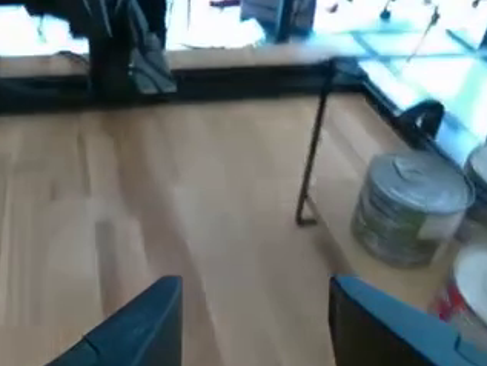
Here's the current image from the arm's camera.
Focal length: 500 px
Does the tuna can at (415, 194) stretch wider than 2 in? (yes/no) Yes.
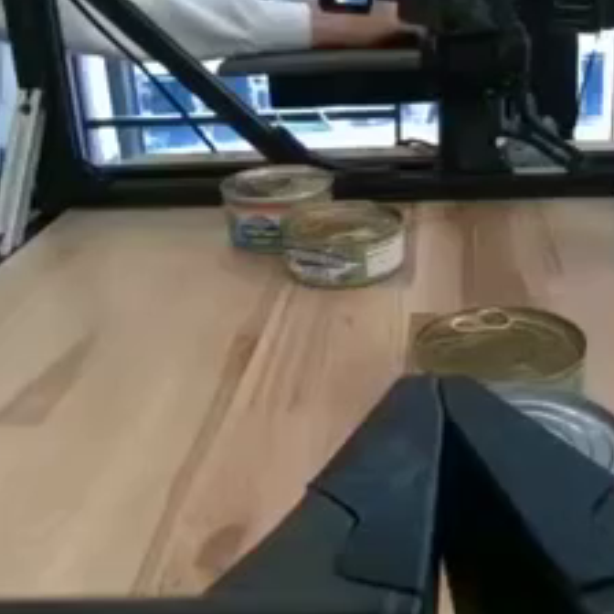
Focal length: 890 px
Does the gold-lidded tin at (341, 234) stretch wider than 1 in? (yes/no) Yes.
